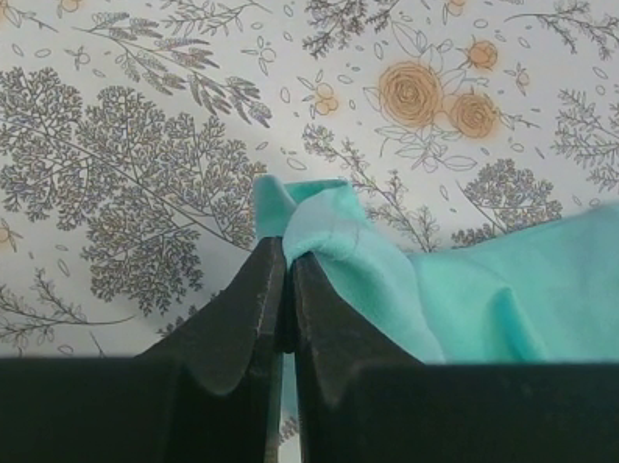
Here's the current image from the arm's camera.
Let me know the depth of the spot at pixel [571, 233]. The camera is 36.5cm from the spot at pixel [571, 233].
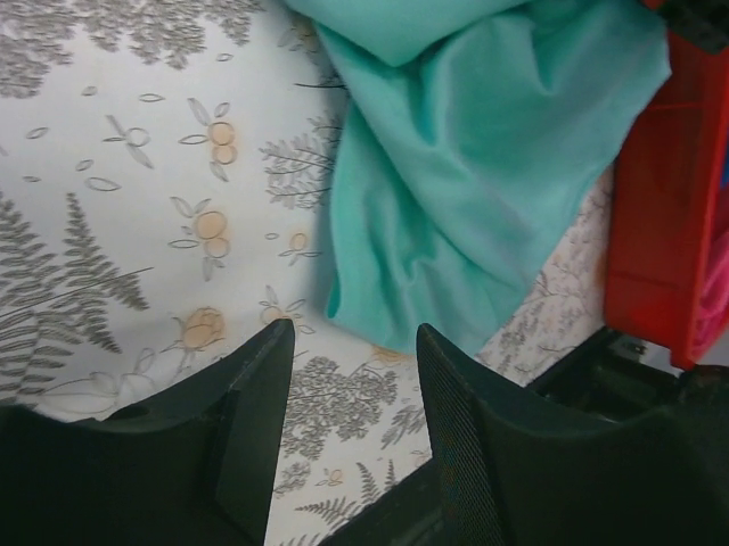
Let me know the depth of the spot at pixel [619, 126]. The camera is 28.3cm from the spot at pixel [619, 126].
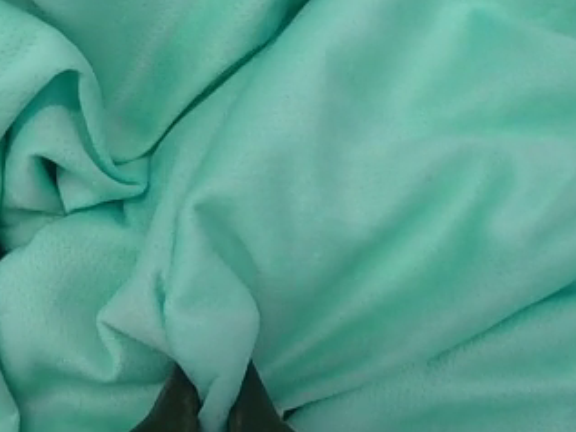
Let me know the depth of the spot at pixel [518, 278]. The camera is 15.1cm from the spot at pixel [518, 278].
